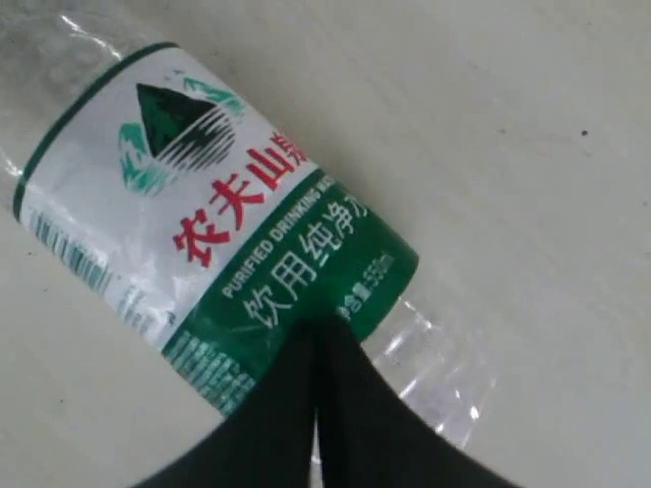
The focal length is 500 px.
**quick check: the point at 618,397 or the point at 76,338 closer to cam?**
The point at 618,397

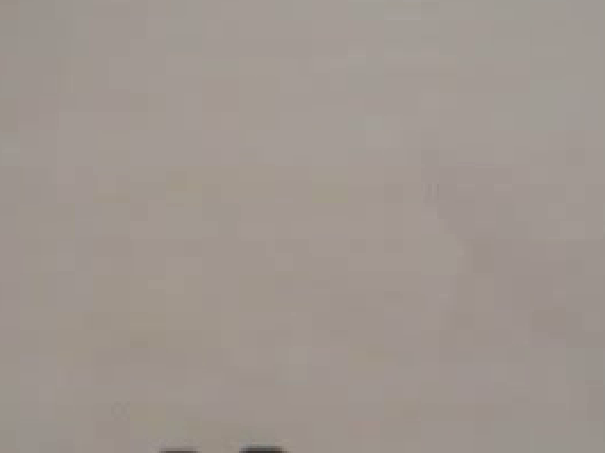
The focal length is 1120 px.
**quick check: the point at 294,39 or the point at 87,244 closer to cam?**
The point at 87,244

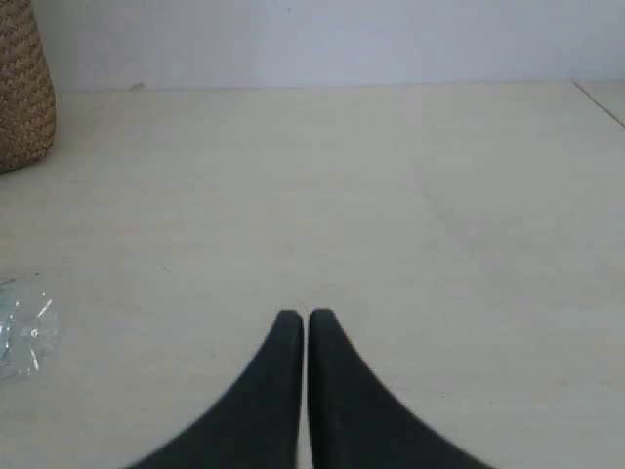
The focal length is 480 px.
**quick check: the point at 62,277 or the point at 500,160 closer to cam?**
The point at 62,277

